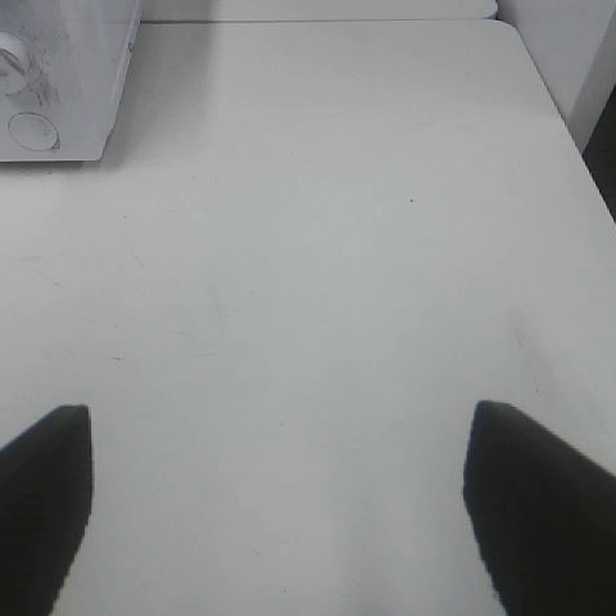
Operator: how much further forward from the fingertips to the round button at 35,130
A rough figure will do.
Robot: 40cm
Operator: Left or right: where is the round button at 35,130 relative to the jaws?
Robot: left
